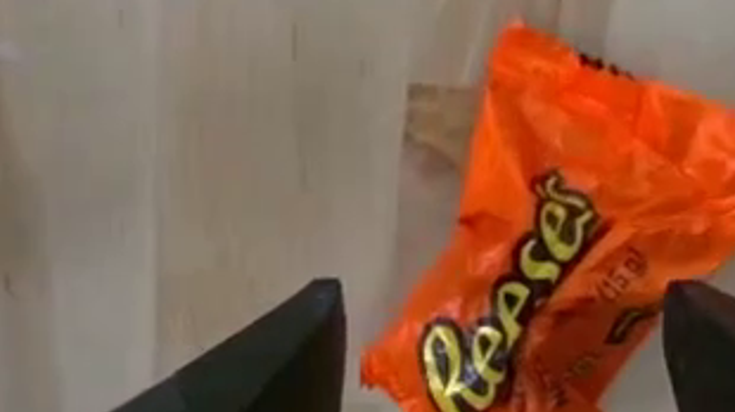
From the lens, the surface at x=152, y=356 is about 15.4 centimeters away.
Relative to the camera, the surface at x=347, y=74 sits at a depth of 13.6 centimeters.
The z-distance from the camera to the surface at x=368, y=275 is 14.6 centimeters.
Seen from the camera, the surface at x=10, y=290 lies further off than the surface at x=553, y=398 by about 2.6 centimeters.
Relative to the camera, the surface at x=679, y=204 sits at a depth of 11.7 centimeters.
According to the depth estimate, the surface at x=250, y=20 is 13.5 centimeters from the camera.
